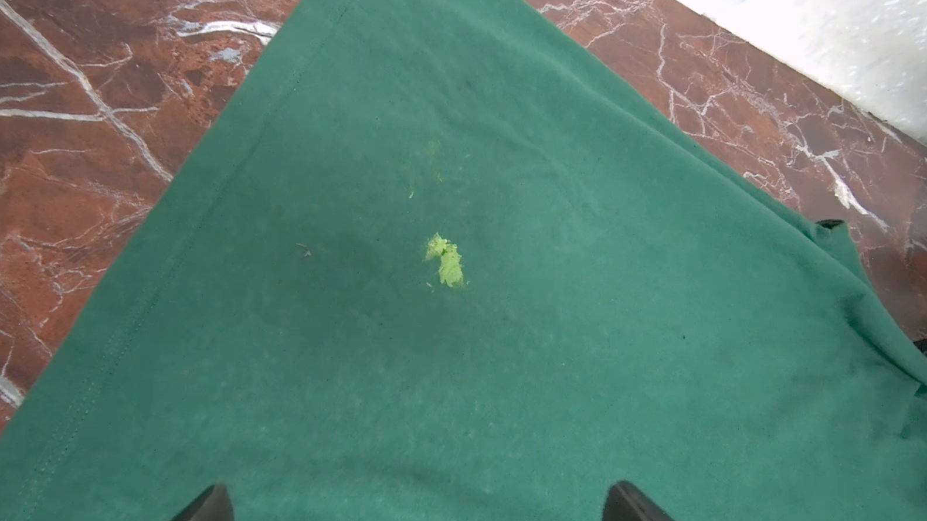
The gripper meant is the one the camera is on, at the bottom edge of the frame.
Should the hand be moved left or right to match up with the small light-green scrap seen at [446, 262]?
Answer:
It's right for the small light-green scrap seen at [446, 262].
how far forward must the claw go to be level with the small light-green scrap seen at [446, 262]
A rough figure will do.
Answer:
The small light-green scrap seen at [446, 262]: 14 centimeters.
